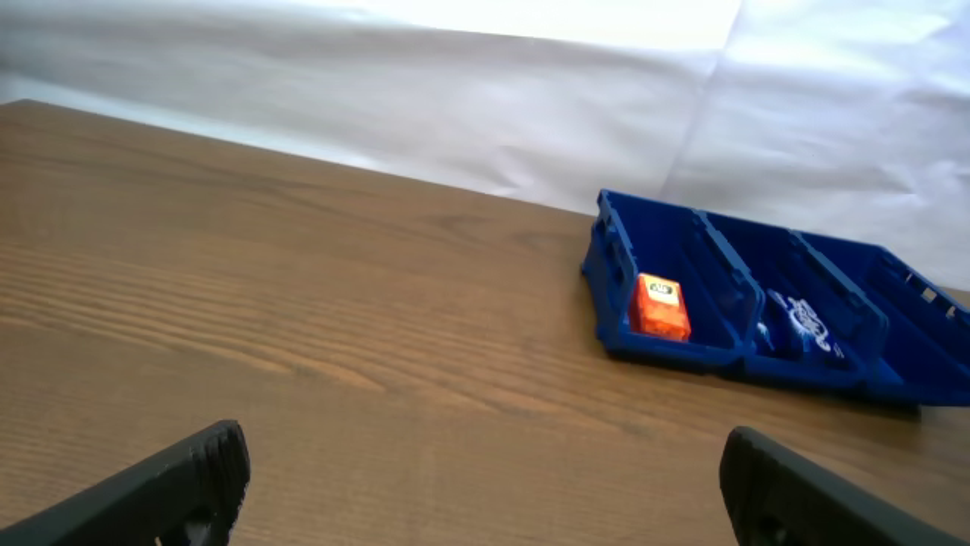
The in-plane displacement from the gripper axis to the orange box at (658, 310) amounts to 13 cm right and 12 cm down.
